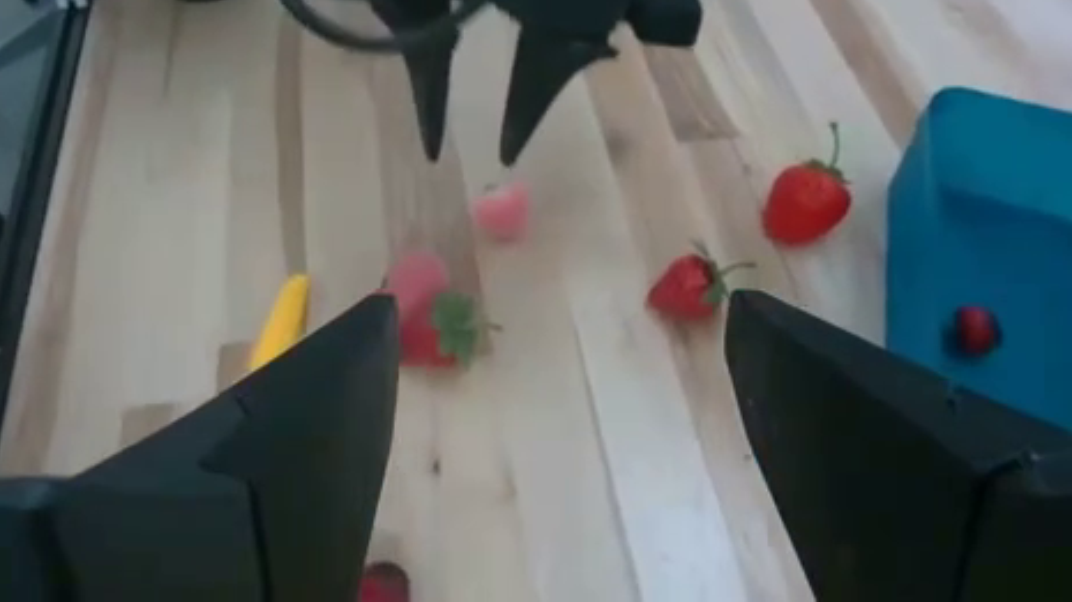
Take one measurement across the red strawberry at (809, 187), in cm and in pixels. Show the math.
Real size ≈ 3.8 cm
Edges: (788, 166), (840, 218)
Size in the image = sqrt((840 - 788)^2 + (218 - 166)^2) = 74 px
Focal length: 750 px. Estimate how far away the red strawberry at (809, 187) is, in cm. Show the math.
Distance from the camera = focal length * real size / size in the image = 750 * 3.8 / 74 = 38.5 cm
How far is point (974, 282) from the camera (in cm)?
39.5
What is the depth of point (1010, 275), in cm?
39.8
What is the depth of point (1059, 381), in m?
0.363
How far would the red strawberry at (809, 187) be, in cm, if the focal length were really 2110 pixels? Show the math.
Distance from the camera = focal length * real size / size in the image = 2110 * 3.8 / 74 = 108.4 cm
